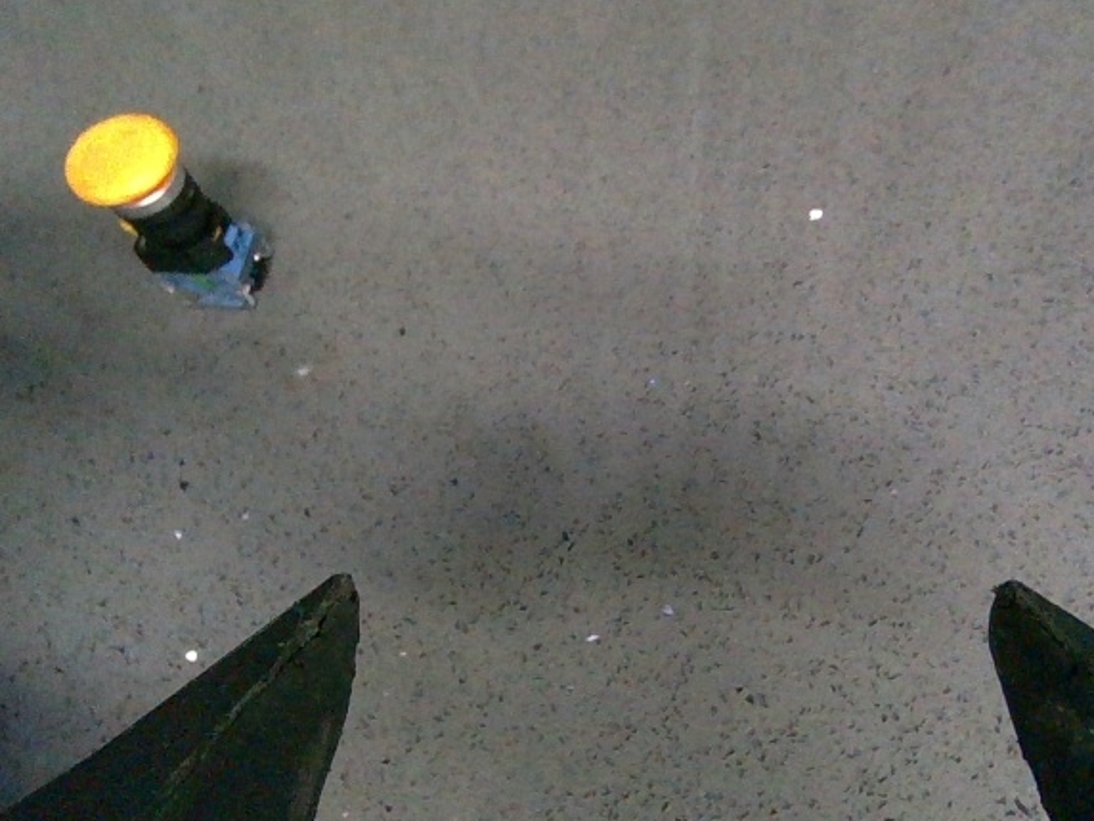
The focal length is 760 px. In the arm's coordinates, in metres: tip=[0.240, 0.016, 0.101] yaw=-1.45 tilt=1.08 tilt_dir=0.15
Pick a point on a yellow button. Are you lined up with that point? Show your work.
Yellow button: at (121, 161)
Spot straight below the gripper: (663, 774)
Error right in the image ≈ -0.177 m
Error up in the image ≈ 0.174 m
Image right, in the arm's axes = (cos(yaw), sin(yaw)) = (cos(-1.45), sin(-1.45)) = (0.121, -0.993)
Image up, in the arm's axes = (-sin(yaw), cos(yaw)) = (0.993, 0.121)
Move = error right * image right + error up * image up = -0.177 * (0.121, -0.993) + 0.174 * (0.993, 0.121) = (0.151, 0.197) m
New position = tip + move = (0.240, 0.016) + (0.151, 0.197) = (0.391, 0.213) m
Distance to move = sqrt(0.151^2 + 0.197^2) = 0.248 m
Lined up (within 0.02 m)? 0.248 >= 0.02, so no
